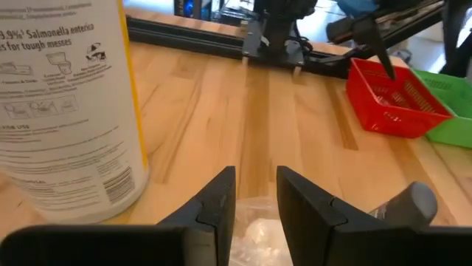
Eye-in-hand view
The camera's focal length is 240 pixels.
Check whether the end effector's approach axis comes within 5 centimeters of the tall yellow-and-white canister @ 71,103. Nope.
